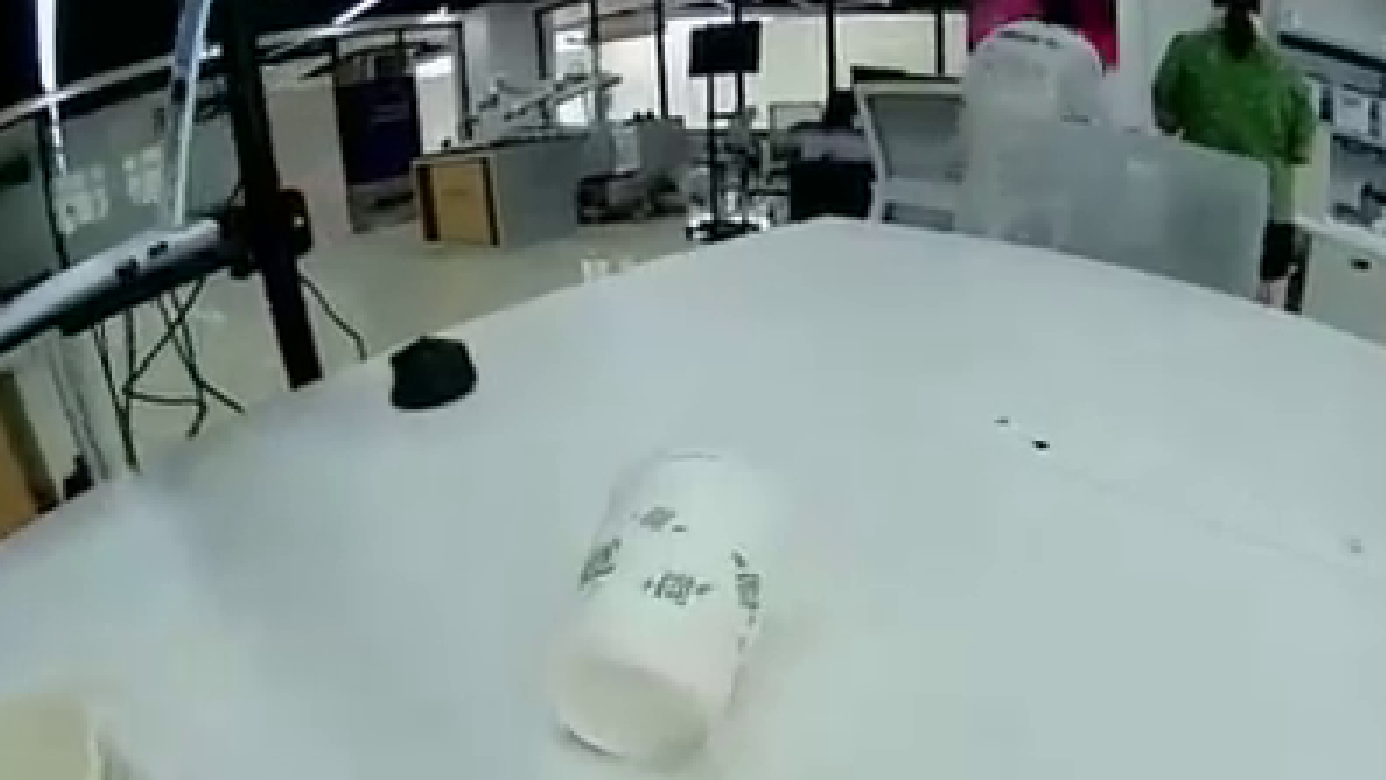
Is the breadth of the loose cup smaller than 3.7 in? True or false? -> True.
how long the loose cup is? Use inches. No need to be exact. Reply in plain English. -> Roughly 4 in at its longest.
